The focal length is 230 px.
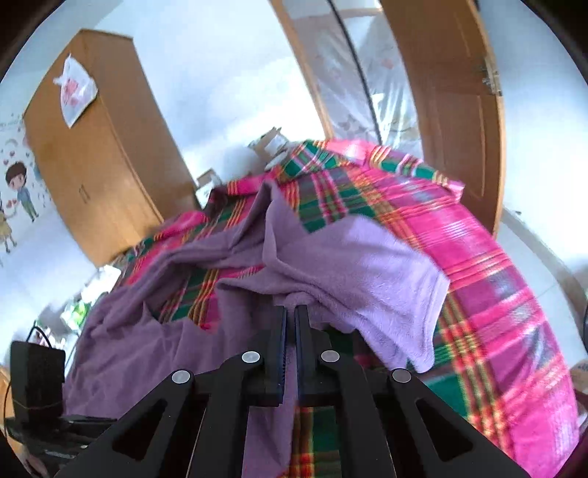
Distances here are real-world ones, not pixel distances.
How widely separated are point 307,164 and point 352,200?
7.55 inches

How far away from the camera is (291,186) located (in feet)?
1.68

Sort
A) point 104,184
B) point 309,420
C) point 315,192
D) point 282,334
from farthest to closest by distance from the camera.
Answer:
point 104,184
point 315,192
point 309,420
point 282,334

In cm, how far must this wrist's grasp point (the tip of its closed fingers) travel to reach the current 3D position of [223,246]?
24.1

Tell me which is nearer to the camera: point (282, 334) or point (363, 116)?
point (282, 334)

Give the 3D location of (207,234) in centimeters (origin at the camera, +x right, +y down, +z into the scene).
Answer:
(-18.6, -4.1, 46.5)

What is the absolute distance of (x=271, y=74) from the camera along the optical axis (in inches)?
42.25

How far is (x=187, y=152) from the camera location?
1.36 metres

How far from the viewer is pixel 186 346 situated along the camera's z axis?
0.20m

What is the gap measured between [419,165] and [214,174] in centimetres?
136.7

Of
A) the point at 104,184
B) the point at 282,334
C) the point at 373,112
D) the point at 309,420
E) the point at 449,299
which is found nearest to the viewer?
the point at 282,334

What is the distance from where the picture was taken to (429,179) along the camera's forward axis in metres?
0.34

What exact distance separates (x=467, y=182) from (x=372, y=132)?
0.86 metres

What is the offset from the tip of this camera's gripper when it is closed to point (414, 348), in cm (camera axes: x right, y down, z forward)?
(7.7, 2.6, -0.6)

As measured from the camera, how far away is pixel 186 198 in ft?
4.39

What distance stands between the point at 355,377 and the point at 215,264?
0.31 metres

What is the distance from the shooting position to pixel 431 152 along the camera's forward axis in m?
1.42

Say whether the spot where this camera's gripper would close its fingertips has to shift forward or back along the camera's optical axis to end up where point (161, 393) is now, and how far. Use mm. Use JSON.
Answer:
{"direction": "back", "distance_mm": 75}

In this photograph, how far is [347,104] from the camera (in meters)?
1.42

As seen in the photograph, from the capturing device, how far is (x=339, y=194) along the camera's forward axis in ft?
1.30

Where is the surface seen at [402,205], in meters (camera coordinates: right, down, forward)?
(0.164, -0.071, 0.307)

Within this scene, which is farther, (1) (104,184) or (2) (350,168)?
(1) (104,184)

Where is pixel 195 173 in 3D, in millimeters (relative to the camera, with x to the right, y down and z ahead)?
(-700, -572, 1454)

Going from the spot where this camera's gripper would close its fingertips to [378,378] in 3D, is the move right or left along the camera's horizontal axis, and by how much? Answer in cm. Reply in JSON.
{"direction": "right", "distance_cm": 2.9}

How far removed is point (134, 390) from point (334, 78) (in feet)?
6.21

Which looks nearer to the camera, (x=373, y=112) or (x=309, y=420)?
(x=309, y=420)

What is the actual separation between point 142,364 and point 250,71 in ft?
4.97
